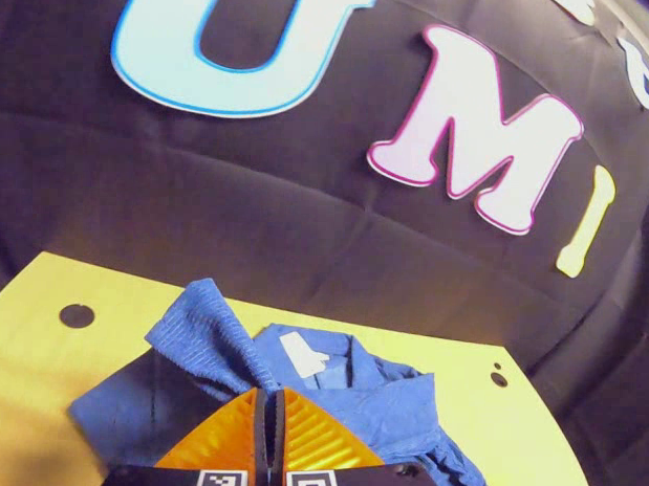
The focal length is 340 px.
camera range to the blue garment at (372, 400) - 0.406m
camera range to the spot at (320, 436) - 0.094m
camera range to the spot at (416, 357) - 0.566m
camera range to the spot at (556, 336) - 0.609m
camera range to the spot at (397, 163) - 0.437m
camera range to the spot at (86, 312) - 0.390m
